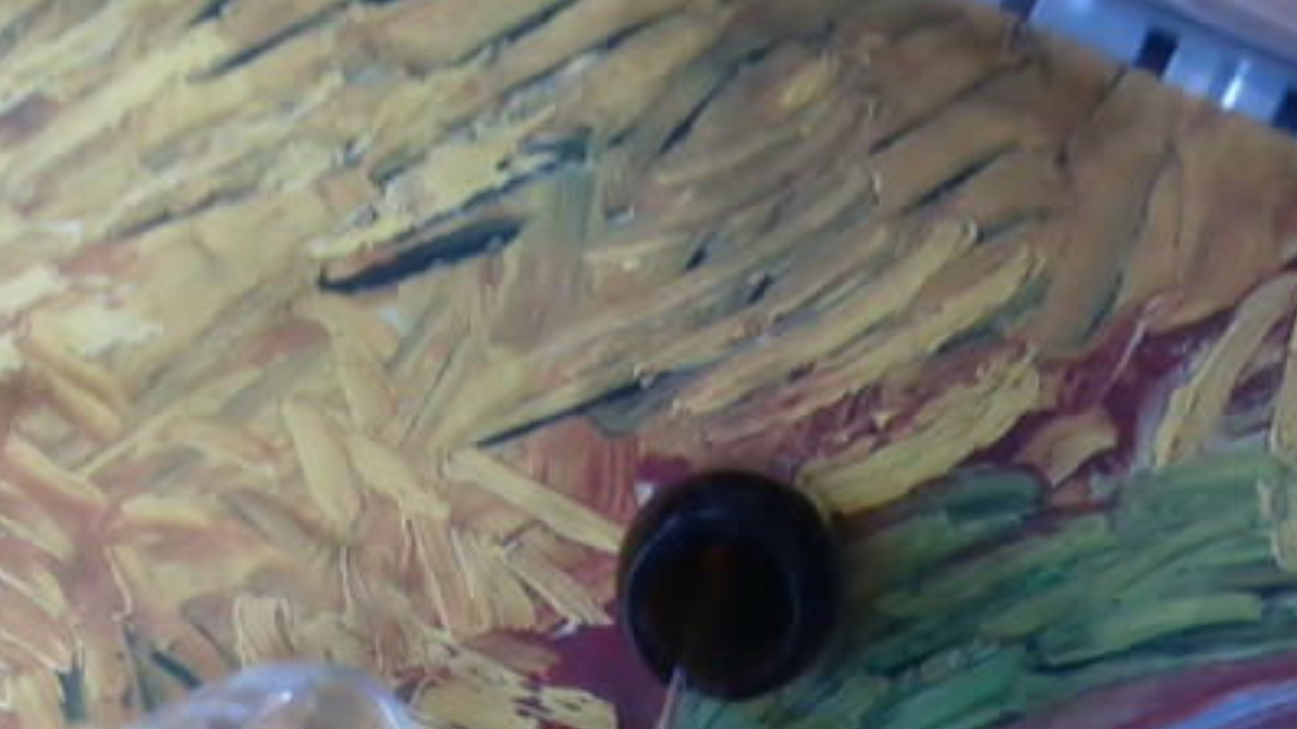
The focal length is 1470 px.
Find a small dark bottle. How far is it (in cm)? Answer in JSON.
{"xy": [730, 563], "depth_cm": 32.3}
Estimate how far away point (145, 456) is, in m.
0.433
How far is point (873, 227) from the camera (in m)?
0.412
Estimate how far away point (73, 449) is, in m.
0.435
